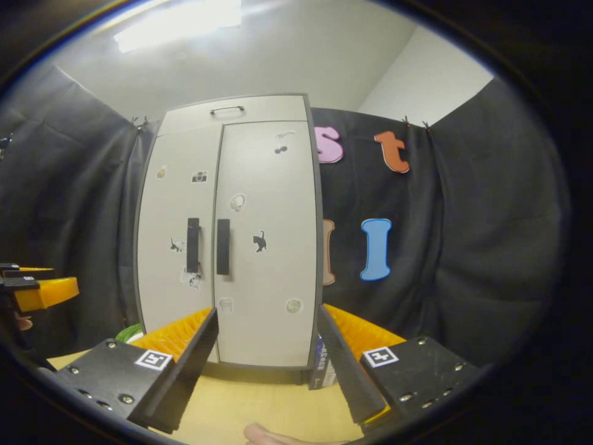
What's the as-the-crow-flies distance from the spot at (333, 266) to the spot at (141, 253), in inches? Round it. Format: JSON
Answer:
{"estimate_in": 29}
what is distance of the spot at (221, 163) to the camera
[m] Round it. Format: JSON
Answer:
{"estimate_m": 0.49}
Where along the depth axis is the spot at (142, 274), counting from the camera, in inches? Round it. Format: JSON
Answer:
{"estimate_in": 17}
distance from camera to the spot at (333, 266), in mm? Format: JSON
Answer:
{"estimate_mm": 831}
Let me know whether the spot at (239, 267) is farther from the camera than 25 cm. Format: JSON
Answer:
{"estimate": true}
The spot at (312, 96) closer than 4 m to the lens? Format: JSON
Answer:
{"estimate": true}
